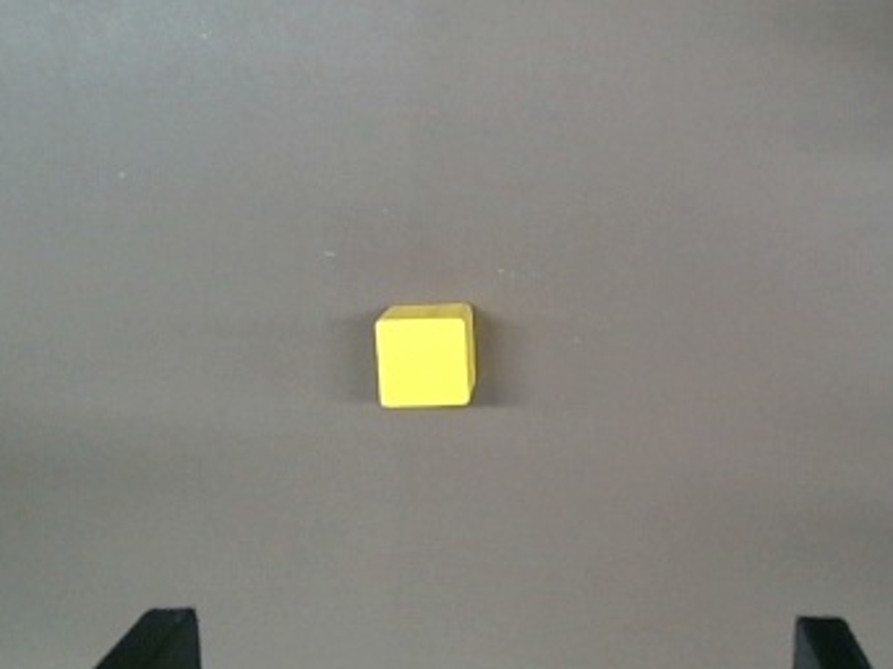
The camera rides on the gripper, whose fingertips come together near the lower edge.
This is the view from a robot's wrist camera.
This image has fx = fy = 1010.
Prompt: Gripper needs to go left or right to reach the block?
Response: left

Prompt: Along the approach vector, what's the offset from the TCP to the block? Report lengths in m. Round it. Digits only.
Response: 0.38

